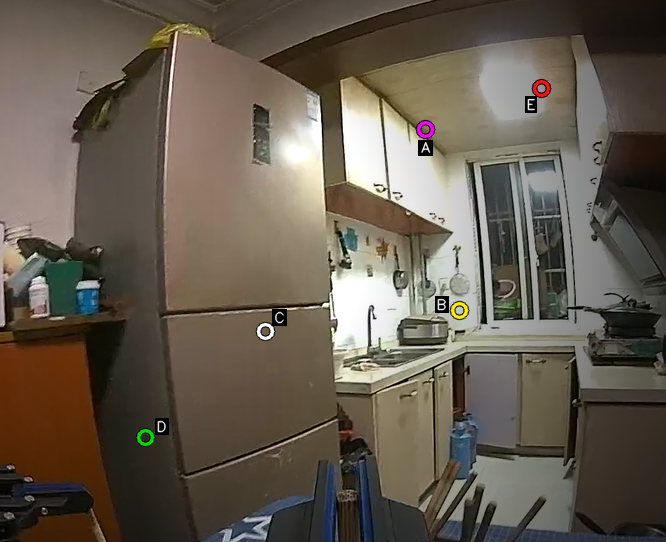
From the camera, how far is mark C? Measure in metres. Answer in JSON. {"value_m": 1.06}
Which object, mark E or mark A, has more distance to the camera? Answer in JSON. {"value": "mark A"}
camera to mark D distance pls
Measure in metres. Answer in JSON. {"value_m": 0.90}
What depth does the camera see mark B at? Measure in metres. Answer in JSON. {"value_m": 3.34}
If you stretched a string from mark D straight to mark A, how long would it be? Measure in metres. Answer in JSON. {"value_m": 2.74}
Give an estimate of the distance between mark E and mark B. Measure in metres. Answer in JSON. {"value_m": 1.84}
